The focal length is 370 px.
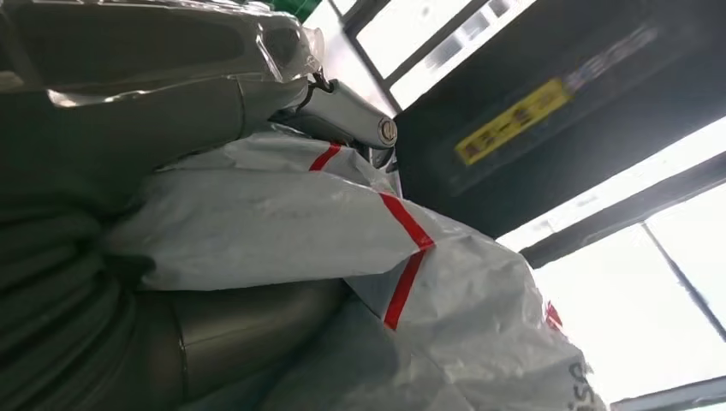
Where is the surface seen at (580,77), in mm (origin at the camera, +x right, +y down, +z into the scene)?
(152, -87, 256)

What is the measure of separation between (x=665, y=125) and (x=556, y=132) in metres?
0.063

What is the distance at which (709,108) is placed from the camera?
8.94 inches

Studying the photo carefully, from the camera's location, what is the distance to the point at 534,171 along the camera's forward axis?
27.6cm

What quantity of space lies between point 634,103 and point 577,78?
0.130 ft

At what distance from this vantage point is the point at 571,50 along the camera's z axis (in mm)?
256

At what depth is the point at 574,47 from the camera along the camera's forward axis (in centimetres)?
25.5

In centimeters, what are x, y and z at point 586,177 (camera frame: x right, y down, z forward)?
(15.9, -1.8, 26.1)

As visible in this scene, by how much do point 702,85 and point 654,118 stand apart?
2.9 centimetres

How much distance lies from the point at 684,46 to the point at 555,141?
0.295ft

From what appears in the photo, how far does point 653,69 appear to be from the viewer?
23.7 centimetres

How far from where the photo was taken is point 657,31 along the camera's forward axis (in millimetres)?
234

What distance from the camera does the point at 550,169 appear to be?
271 mm

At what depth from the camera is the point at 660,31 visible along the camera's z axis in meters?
0.233

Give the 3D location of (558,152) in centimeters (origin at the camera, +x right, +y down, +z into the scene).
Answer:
(14.2, -3.6, 26.8)

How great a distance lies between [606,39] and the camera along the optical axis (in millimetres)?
247
